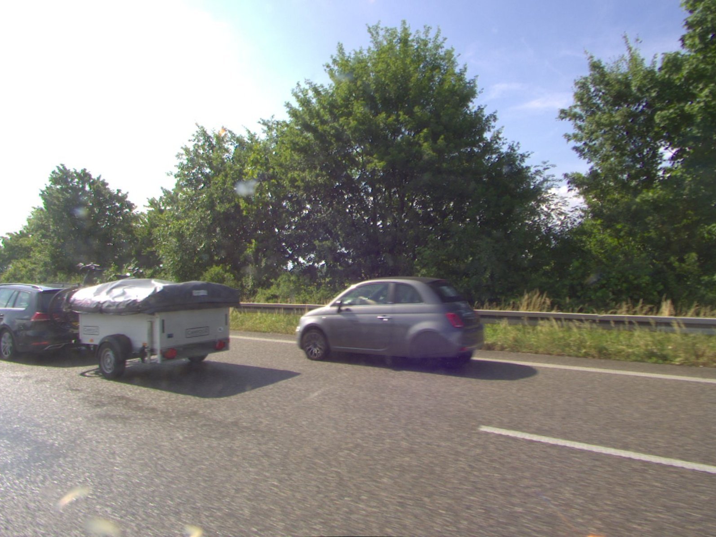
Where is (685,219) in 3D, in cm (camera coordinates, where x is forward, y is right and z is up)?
(1212, 892, 127)

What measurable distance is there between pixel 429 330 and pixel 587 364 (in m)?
3.13

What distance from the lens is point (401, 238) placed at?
50.6ft

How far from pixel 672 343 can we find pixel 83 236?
31876 millimetres

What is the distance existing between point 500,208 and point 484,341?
25.5ft

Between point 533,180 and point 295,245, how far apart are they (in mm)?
11274

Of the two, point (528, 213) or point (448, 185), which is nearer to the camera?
point (528, 213)

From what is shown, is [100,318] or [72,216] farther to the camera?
[72,216]

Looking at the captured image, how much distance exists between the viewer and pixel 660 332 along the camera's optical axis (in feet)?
27.3

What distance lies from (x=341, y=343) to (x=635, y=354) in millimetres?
5412

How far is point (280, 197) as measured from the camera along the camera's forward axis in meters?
18.5

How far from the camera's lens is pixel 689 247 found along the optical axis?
465 inches

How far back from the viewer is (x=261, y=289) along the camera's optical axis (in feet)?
59.9

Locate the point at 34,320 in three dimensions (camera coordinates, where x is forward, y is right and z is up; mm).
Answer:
(7790, -5802, -898)

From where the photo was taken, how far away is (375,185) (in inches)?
691

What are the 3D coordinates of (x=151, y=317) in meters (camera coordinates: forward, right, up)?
(6.37, -3.01, -0.68)

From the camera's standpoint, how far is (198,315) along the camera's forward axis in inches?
255

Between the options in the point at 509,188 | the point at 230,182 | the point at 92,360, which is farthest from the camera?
the point at 230,182

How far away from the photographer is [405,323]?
7.13m

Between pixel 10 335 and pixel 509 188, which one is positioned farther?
pixel 509 188

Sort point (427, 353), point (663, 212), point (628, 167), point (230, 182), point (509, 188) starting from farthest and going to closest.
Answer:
point (230, 182) > point (509, 188) > point (628, 167) > point (663, 212) > point (427, 353)

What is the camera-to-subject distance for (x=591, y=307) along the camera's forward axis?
1155 centimetres

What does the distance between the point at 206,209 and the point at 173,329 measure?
53.1 feet
